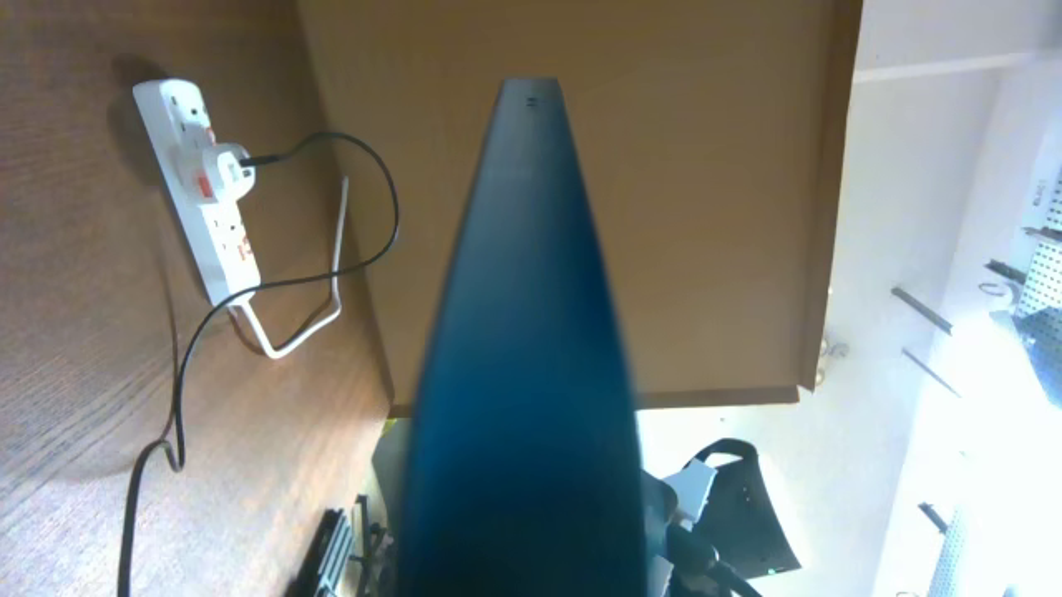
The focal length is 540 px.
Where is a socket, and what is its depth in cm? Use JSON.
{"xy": [204, 188], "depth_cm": 45.8}
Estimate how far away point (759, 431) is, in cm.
292.0
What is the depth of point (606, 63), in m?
0.790
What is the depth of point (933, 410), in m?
2.703
